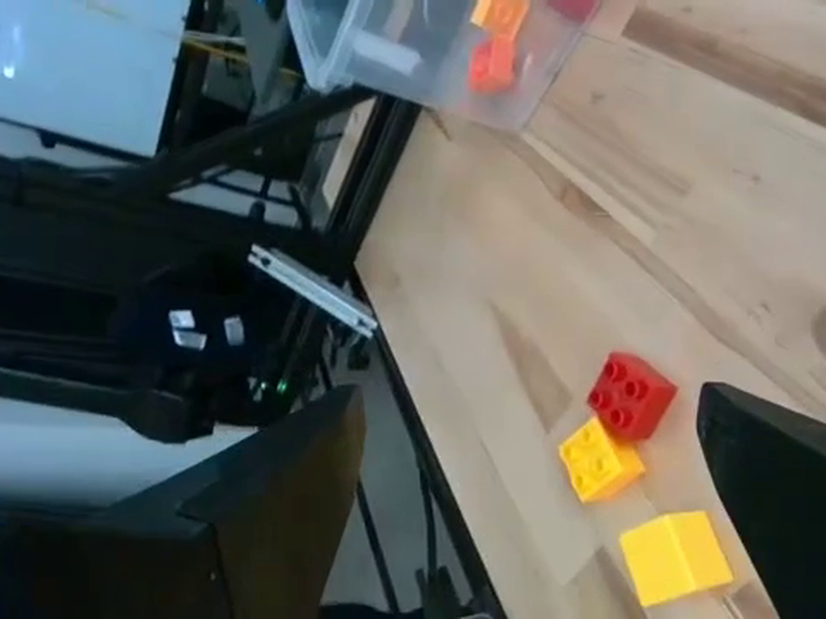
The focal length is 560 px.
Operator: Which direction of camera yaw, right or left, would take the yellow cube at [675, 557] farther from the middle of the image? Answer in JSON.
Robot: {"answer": "left"}
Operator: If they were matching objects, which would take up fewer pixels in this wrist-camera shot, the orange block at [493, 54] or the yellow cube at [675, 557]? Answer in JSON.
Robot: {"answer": "the orange block"}
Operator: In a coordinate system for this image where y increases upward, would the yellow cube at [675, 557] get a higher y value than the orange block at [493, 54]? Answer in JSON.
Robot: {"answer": "no"}
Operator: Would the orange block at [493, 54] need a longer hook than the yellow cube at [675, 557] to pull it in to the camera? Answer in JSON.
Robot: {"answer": "yes"}
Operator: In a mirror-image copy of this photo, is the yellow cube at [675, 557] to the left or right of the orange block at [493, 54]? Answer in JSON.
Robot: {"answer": "left"}
